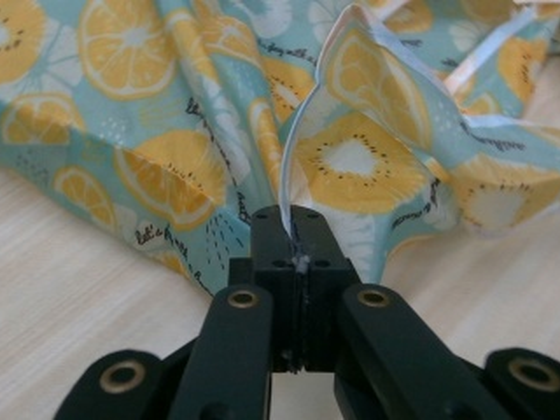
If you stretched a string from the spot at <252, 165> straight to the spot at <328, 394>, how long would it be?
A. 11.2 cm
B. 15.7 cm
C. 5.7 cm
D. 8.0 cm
D
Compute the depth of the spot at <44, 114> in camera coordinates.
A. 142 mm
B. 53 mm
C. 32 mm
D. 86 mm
A
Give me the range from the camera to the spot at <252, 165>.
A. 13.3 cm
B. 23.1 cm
A
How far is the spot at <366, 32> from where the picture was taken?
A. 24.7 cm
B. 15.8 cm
B
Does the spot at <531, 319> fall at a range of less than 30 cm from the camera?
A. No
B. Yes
B
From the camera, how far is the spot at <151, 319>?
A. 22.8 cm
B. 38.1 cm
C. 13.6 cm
C
